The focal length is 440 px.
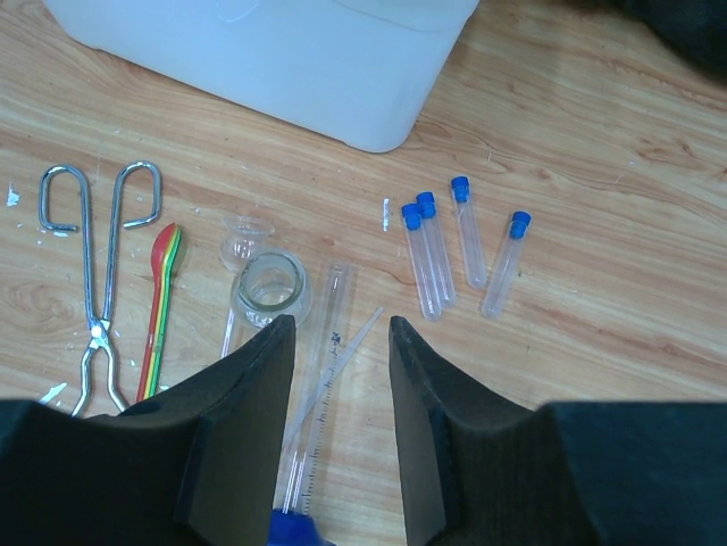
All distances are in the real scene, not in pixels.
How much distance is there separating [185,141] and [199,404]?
28.8 centimetres

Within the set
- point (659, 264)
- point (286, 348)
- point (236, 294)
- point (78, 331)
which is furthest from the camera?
point (659, 264)

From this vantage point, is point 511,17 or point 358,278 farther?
point 511,17

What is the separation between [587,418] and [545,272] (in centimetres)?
31.9

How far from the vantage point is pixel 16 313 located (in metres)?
0.272

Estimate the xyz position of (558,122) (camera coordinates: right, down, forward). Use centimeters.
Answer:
(16.7, -12.4, 36.9)

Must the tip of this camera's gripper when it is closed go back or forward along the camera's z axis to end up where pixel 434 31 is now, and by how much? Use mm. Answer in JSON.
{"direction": "forward", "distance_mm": 62}

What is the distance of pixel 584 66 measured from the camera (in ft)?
1.284

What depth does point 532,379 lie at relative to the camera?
30.3cm

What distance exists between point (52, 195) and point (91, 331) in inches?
3.94

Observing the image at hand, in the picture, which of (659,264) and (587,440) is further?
(659,264)

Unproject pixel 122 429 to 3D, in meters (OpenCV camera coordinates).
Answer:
(-0.023, 0.015, 0.042)

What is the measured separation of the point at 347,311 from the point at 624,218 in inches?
9.31

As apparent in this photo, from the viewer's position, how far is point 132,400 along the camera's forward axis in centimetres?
26.7

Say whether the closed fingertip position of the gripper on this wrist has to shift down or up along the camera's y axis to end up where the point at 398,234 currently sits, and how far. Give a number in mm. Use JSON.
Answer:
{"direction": "up", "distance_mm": 45}

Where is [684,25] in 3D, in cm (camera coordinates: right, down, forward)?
(27.2, -20.5, 36.8)

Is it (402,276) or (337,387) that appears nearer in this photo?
(337,387)

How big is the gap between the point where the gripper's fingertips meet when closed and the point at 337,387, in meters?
0.147

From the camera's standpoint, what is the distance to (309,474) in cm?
26.6

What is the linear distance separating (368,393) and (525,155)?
0.740 feet

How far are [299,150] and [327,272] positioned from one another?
0.317ft

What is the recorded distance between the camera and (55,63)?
1.065ft

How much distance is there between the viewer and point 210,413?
70mm

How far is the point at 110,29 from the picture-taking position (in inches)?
11.56

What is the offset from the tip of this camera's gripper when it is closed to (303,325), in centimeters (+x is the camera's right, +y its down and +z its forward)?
(-3.1, 1.7, 14.4)

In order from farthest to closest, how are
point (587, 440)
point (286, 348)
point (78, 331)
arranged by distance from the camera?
point (78, 331) > point (286, 348) > point (587, 440)

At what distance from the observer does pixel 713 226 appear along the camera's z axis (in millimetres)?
360
